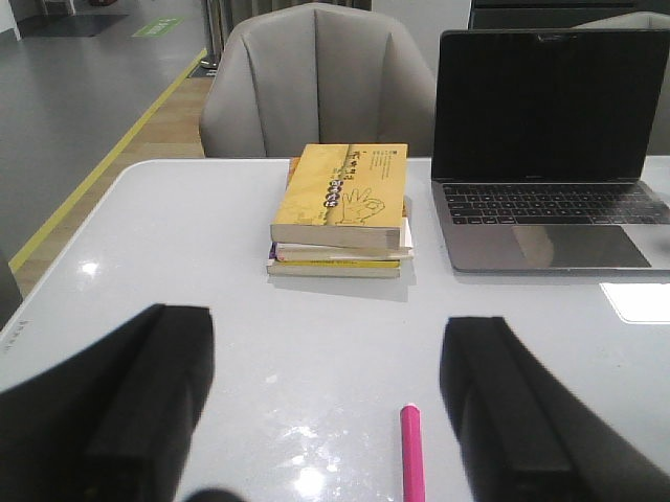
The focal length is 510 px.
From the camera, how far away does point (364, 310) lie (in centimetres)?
54.4

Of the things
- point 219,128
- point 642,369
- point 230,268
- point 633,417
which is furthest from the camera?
point 219,128

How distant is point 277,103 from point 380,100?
8.28 inches

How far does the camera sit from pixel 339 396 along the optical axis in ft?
1.489

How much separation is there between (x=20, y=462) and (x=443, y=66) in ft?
2.272

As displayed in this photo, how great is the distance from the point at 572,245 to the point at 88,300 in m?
0.557

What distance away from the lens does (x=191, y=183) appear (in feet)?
2.551

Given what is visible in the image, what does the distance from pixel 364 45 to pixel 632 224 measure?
608mm

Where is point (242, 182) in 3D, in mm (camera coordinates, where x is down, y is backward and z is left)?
(-69, -777, 142)

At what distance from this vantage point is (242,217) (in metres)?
0.699

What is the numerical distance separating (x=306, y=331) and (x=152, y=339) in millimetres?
430

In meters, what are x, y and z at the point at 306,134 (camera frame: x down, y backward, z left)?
(-0.200, -1.096, 0.063)

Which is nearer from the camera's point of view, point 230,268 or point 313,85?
point 230,268

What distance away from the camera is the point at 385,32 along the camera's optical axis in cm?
102.3

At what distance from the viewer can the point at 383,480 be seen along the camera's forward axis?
392mm

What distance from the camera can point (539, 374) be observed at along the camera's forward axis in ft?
0.292

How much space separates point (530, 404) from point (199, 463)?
384mm

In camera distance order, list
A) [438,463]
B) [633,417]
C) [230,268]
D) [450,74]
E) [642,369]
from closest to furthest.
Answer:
1. [438,463]
2. [633,417]
3. [642,369]
4. [230,268]
5. [450,74]

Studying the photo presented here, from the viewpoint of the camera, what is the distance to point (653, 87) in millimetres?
692

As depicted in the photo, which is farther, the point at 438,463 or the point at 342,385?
the point at 342,385

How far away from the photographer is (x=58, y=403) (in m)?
0.073

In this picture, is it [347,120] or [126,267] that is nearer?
[126,267]

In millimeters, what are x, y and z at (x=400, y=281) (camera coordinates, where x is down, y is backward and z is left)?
(61, -581, -73)
